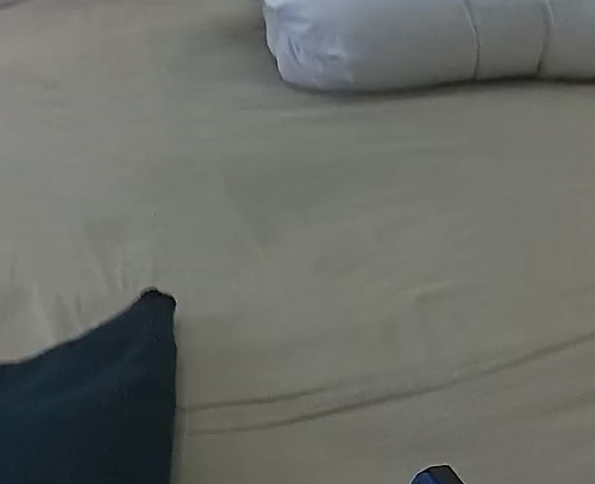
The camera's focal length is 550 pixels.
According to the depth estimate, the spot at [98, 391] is 11.7 inches from the camera.
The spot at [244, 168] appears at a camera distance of 20.3 inches.
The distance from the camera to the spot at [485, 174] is 20.1 inches.
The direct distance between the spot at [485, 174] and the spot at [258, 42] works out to 19.1 inches.
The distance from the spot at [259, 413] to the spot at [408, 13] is 17.1 inches.
